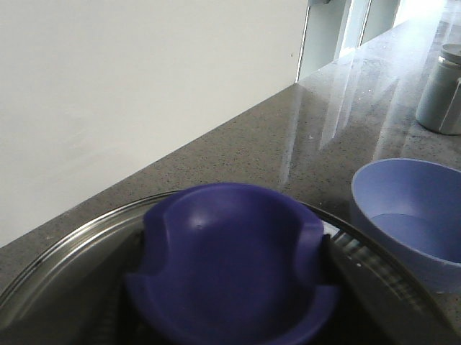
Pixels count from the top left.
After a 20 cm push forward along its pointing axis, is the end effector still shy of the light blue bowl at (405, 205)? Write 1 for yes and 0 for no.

1

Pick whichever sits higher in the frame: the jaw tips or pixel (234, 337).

the jaw tips

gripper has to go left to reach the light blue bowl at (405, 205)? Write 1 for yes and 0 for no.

0

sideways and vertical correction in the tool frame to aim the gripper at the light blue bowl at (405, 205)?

19.4 cm right, 11.3 cm down

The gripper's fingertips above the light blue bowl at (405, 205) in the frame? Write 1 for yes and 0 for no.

0

